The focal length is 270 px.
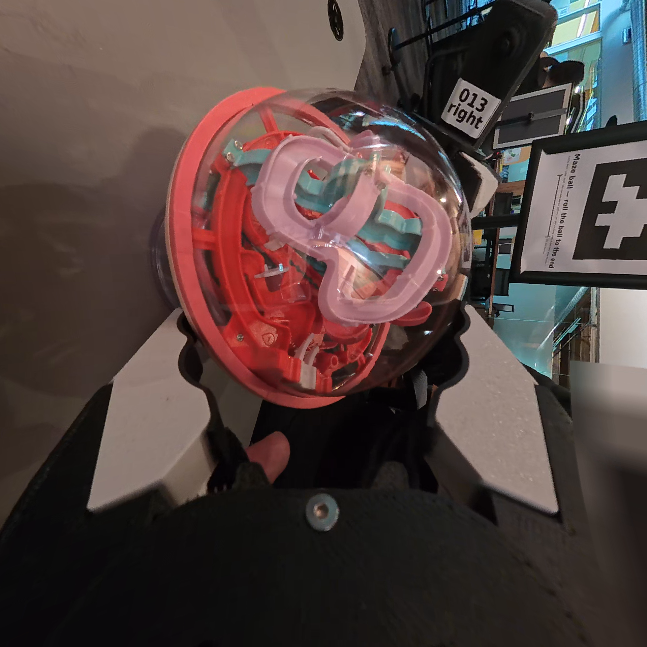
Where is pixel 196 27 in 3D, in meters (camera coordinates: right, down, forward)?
(-0.083, -0.193, 0.177)

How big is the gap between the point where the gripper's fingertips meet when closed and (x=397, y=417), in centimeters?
39.7

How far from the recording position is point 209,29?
185 millimetres

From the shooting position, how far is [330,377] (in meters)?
0.12

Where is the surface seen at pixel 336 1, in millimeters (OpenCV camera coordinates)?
(14, -360, 303)

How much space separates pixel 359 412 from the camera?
47.5cm

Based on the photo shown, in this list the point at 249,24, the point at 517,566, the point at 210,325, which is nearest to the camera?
the point at 517,566

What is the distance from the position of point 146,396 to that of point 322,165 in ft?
0.34

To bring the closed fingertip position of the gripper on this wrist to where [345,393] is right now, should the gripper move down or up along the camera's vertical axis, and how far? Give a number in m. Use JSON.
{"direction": "down", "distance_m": 0.047}

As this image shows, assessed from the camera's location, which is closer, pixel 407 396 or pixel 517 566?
pixel 517 566

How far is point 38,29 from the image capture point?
0.392ft

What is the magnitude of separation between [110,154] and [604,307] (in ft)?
19.67

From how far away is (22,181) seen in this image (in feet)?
0.39

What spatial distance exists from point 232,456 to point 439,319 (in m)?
0.15

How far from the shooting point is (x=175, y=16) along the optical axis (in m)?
0.17

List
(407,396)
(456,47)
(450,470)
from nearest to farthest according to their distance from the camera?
1. (450,470)
2. (407,396)
3. (456,47)

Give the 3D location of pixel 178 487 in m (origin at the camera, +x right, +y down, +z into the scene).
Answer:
(-0.032, 0.037, 0.061)

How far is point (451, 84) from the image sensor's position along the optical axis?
1976 mm

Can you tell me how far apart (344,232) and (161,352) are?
0.08 metres

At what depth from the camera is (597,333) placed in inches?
166.89

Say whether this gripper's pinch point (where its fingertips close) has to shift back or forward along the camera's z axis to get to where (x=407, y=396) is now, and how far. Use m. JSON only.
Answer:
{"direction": "forward", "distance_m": 0.408}

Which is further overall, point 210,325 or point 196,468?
point 210,325

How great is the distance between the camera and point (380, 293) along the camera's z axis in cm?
10.3

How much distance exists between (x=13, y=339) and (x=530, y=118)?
2.07 meters

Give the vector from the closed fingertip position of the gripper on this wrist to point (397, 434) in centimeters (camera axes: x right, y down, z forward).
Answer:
(11.6, 19.1, 27.7)

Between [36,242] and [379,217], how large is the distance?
0.508 ft

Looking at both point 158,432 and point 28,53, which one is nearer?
point 158,432
